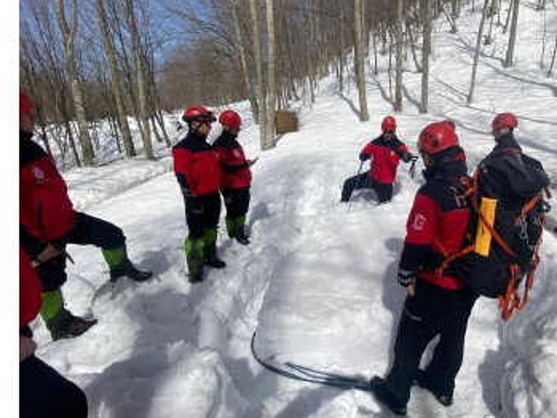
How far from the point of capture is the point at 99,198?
37.7 ft

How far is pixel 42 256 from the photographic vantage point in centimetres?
312

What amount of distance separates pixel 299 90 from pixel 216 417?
1139 inches

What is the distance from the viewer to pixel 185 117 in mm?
4018

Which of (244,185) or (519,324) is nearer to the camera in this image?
(519,324)

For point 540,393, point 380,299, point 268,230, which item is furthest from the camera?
point 268,230

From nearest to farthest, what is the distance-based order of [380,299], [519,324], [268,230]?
[519,324], [380,299], [268,230]

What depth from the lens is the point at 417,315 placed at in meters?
2.49

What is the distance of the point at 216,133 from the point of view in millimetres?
21114

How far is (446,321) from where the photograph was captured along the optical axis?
245cm

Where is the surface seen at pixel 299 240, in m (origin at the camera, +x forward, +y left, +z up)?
(5.13, -0.28, -0.40)

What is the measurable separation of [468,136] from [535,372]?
9.39 meters

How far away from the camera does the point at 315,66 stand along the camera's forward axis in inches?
1032

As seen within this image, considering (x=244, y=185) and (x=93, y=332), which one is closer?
(x=93, y=332)

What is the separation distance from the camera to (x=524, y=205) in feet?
6.69

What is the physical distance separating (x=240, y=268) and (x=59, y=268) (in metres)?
1.75

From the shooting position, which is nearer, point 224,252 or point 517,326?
point 517,326

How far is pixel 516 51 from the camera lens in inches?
725

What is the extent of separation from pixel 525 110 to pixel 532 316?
39.9ft

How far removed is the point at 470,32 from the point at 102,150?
25.0m

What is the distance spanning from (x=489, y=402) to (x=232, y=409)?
69.5 inches

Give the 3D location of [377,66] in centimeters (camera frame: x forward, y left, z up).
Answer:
(2430, -629, 919)

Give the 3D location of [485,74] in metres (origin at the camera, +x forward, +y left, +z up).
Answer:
(17.20, -9.84, 6.47)
